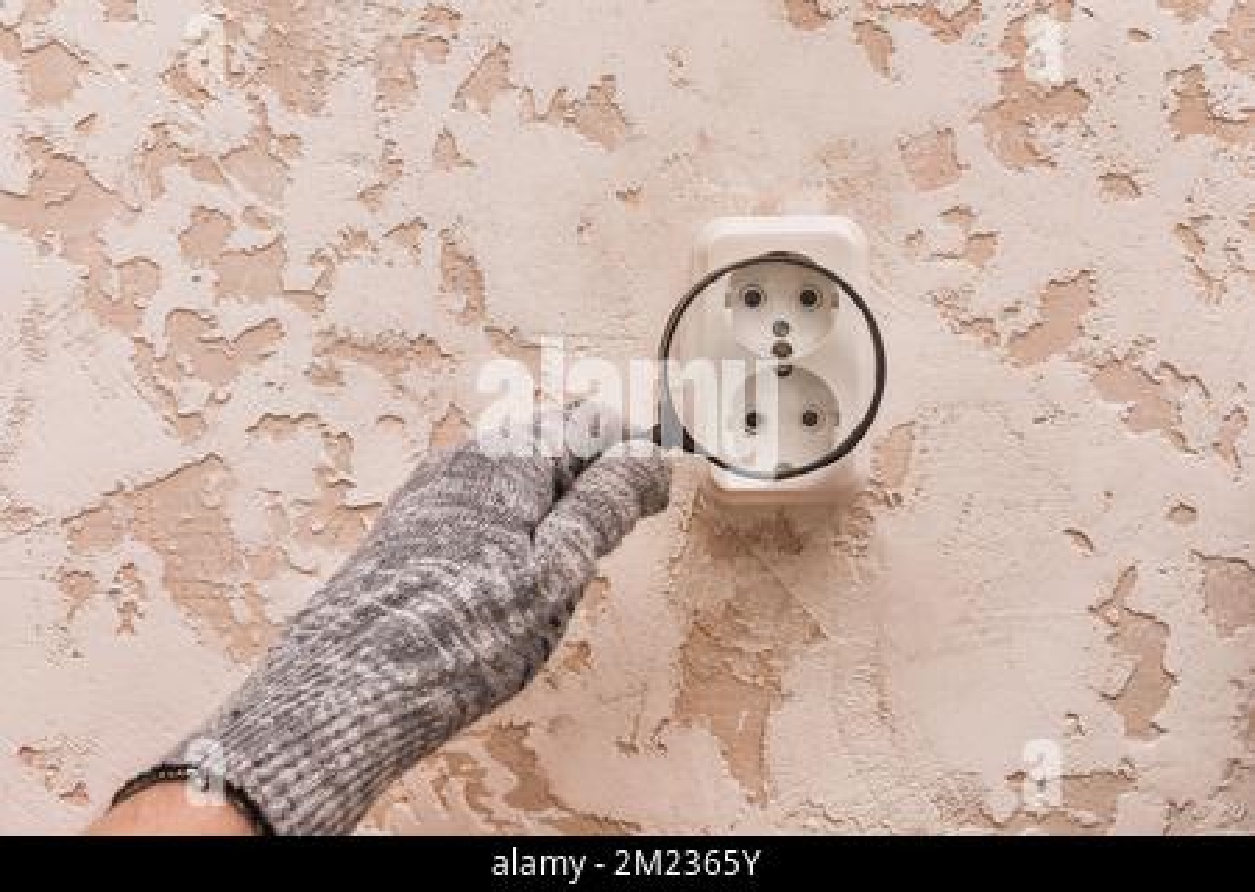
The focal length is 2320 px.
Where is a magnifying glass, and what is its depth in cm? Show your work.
Pixel: (771, 369)
Endpoints: (653, 430), (874, 316)
Span in pixels = √((874 - 653)² + (430 - 316)²) = 249 px
Actual span ≈ 8.7 cm
Depth = focal length · actual span / span in pixels = 2320 · 8.7 / 249 = 81.1 cm
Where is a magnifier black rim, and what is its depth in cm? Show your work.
Pixel: (877, 349)
Endpoints: (665, 330), (882, 400)
Span in pixels = √((882 - 665)² + (400 - 330)²) = 228 px
Actual span ≈ 7.7 cm
Depth = focal length · actual span / span in pixels = 2320 · 7.7 / 228 = 78.4 cm
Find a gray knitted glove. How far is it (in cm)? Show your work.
Pixel: (419, 628)
Endpoints: (124, 790), (637, 444)
Span in pixels = √((637 - 124)² + (790 - 444)²) = 619 px
Actual span ≈ 18.9 cm
Depth = focal length · actual span / span in pixels = 2320 · 18.9 / 619 = 70.8 cm
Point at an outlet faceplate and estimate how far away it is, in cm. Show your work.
Pixel: (804, 347)
Endpoints: (782, 218), (799, 500)
Span in pixels = √((799 - 782)² + (500 - 218)²) = 283 px
Actual span ≈ 9.9 cm
Depth = focal length · actual span / span in pixels = 2320 · 9.9 / 283 = 81.2 cm
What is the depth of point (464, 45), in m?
0.834
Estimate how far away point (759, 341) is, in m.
0.810
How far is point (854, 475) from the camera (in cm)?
81.6
